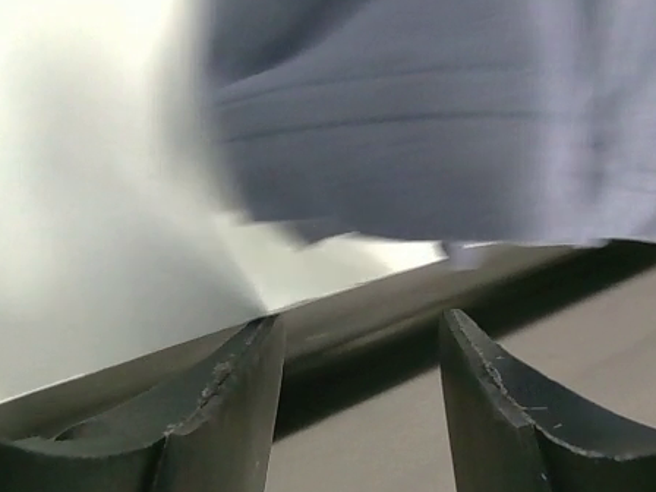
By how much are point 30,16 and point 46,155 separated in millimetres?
21

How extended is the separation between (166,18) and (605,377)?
204mm

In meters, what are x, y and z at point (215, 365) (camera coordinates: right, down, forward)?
(-0.020, 0.022, 0.105)

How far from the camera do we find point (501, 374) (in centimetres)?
9.7

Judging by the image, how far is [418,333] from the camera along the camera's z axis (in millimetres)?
167

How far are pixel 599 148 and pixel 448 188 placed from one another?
3.02 inches

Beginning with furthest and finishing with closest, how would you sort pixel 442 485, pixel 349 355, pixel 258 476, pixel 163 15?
pixel 442 485 > pixel 349 355 > pixel 258 476 > pixel 163 15

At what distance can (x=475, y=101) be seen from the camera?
4.11 inches

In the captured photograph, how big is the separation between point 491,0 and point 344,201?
0.04m

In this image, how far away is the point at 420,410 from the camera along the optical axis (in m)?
0.17

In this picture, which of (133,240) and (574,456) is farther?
(133,240)

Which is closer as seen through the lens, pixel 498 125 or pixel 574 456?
pixel 574 456

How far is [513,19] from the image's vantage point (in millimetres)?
103

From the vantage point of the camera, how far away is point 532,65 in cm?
10.5

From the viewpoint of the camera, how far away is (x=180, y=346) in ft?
0.41

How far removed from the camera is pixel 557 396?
0.09m

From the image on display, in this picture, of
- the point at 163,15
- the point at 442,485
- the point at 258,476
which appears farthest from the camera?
the point at 442,485

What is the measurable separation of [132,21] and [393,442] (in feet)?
0.43

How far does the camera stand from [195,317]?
0.398 feet

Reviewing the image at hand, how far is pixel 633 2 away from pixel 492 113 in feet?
0.24

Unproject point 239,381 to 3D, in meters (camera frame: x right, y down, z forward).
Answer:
(-0.015, 0.024, 0.100)

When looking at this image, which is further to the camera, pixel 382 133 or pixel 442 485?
pixel 442 485

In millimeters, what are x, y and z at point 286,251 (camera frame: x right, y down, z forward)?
(-9, 1, 126)
